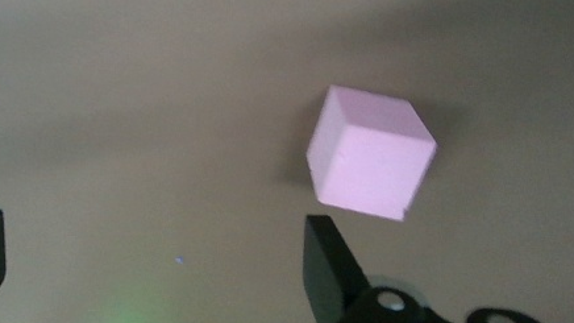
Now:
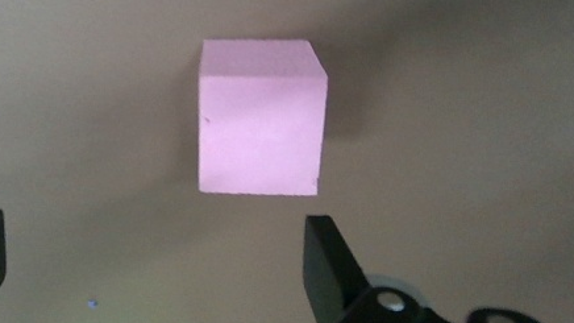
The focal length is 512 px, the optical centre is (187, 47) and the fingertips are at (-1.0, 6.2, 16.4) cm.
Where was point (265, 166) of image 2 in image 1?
[371, 193]
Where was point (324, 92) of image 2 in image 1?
[429, 153]
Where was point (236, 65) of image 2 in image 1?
[366, 117]
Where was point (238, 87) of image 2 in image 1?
[371, 137]
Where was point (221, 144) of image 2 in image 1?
[345, 173]
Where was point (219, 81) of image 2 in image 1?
[357, 129]
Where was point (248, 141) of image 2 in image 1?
[364, 174]
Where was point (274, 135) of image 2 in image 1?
[383, 173]
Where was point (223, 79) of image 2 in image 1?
[359, 129]
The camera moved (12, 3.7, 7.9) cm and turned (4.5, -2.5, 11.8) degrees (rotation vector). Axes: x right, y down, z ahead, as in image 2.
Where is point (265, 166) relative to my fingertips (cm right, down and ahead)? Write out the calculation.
In image 1: (371, 193)
Lens distortion: small
Without the rotation = (371, 193) rotated by (-4.5, 2.5, -11.8) degrees = (433, 195)
Shift in x = 433 - 265 = 168 px
Pixels from centre = 433 - 187 = 246 px
Depth = (focal length × move right - pixels from centre × move ahead) / shift = (512 × 12 - 246 × 7.9) / 168 = (6144 - 1943.4) / 168 = 4200.6 / 168 = 25.0 cm
Right of the camera = (x - centre x) × depth / focal length = (265 - 187) × 25.0 / 512 = 3.8 cm
Down from the camera = (y - centre y) × depth / focal length = (166 - 47) × 25.0 / 512 = 5.8 cm
From the fingertips = (right, down, depth) - fingertips = (3.8, 5.8, 25.0) - (-1.0, 6.2, 16.4) = (4.8, -0.4, 8.6) cm
If I closed now, would that point be between the fingertips? no
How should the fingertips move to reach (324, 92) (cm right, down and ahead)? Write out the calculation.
In image 1: (429, 153)
Lens distortion: small
Without the rotation = (429, 153) rotated by (-4.5, 2.5, -11.8) degrees = (483, 142)
Shift in x = 483 - 324 = 159 px
Pixels from centre = 483 - 187 = 296 px
Depth = (focal length × move right - pixels from centre × move ahead) / shift = (512 × 12 - 296 × 7.9) / 159 = (6144 - 2338.4) / 159 = 3805.6 / 159 = 23.9 cm
Right of the camera = (x - centre x) × depth / focal length = (324 - 187) × 23.9 / 512 = 6.4 cm
Down from the camera = (y - centre y) × depth / focal length = (92 - 47) × 23.9 / 512 = 2.1 cm
From the fingertips = (right, down, depth) - fingertips = (6.4, 2.1, 23.9) - (-1.0, 6.2, 16.4) = (7.4, -4.1, 7.5) cm
If I closed now, would that point be between the fingertips? no
